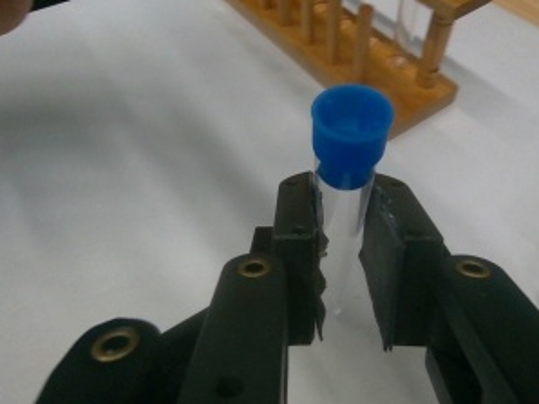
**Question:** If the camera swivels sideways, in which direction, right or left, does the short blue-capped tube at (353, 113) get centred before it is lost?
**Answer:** right

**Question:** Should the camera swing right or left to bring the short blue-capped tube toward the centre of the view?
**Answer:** right

